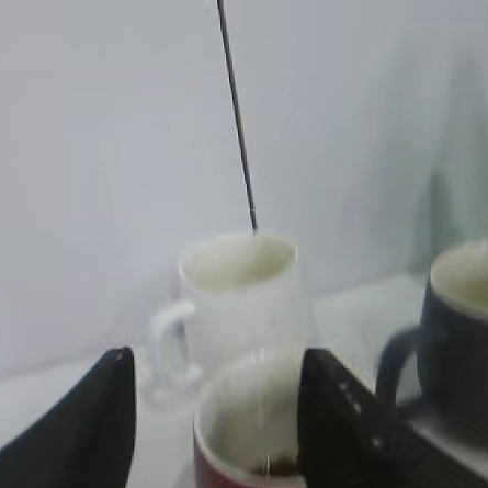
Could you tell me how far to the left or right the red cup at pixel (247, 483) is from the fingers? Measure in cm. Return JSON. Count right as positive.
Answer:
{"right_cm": 1.3}
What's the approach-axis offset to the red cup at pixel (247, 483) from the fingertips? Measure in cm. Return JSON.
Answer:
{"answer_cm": 5.3}
